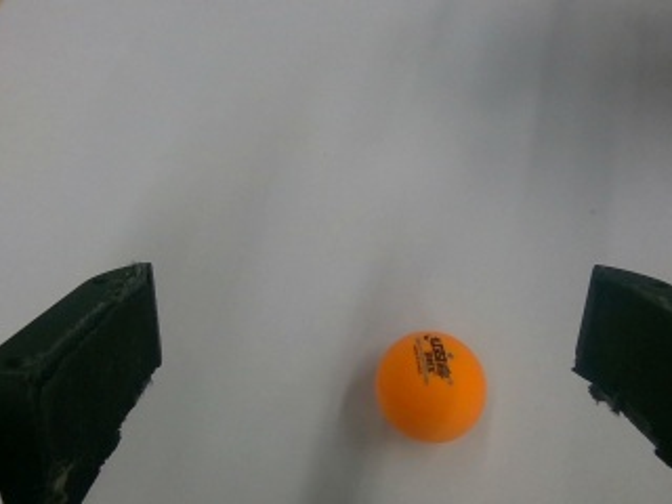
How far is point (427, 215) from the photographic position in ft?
0.740

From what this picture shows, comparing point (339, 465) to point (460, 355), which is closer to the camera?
point (460, 355)

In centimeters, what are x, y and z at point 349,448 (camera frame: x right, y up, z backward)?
(0.5, -7.9, -18.3)

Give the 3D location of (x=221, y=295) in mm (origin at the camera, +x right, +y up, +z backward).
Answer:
(-53, -20, -211)

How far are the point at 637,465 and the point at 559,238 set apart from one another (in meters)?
0.099

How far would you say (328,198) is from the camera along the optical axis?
231mm

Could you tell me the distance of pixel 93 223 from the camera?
22.9 centimetres

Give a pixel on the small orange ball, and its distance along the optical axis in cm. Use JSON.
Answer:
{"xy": [429, 385], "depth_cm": 15.3}

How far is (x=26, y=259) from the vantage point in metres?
0.221

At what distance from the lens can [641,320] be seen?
0.072 meters

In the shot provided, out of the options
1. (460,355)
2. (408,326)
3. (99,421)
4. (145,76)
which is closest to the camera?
(99,421)

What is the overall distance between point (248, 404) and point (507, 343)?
0.114 metres

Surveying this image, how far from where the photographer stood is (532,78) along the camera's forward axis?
0.259 meters

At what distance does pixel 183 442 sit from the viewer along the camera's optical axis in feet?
0.609

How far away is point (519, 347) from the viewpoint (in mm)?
198

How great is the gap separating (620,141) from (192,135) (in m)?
0.229

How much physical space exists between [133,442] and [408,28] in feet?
0.872

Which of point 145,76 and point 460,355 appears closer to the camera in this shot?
point 460,355
